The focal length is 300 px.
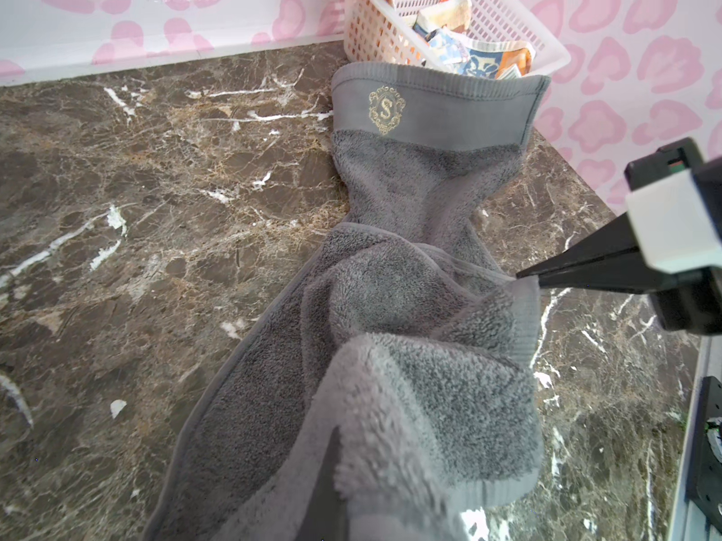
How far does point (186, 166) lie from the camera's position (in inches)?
11.45

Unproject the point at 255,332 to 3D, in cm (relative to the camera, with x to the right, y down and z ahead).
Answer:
(-8.8, 4.8, 24.8)

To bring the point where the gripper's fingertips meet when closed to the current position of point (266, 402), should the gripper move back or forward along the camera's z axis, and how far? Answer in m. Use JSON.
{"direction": "forward", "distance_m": 0.137}

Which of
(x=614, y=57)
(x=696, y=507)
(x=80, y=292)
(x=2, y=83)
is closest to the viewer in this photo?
(x=80, y=292)

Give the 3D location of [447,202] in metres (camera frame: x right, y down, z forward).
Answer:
(0.098, -0.074, 0.354)

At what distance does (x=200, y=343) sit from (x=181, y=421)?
0.172ft

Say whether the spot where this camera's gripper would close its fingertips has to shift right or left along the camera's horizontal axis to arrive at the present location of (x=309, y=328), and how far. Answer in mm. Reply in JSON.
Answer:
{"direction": "left", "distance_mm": 38}

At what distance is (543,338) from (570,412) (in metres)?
0.078

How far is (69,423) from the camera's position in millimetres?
187

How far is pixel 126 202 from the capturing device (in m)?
0.255

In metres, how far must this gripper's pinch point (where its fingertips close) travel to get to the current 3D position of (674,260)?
0.140

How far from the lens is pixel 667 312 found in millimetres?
204

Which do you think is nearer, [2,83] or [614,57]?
[2,83]

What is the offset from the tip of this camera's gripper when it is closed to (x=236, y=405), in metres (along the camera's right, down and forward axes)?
(-0.090, 0.045, 0.131)

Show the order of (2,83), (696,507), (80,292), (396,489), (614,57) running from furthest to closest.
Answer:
(614,57), (696,507), (2,83), (80,292), (396,489)

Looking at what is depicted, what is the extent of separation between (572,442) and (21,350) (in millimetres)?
487

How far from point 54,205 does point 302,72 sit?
12.61 inches

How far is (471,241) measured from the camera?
386 mm

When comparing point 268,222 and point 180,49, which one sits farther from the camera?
point 180,49

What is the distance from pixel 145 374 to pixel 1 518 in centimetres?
9.1

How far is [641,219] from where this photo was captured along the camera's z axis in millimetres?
130

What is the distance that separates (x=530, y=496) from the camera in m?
0.288

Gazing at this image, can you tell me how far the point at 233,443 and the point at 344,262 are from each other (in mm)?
151

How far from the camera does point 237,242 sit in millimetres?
279

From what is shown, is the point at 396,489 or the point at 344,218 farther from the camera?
the point at 344,218

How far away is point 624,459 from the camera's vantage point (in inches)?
13.78

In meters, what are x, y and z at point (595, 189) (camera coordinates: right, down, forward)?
(0.485, -0.157, 0.650)
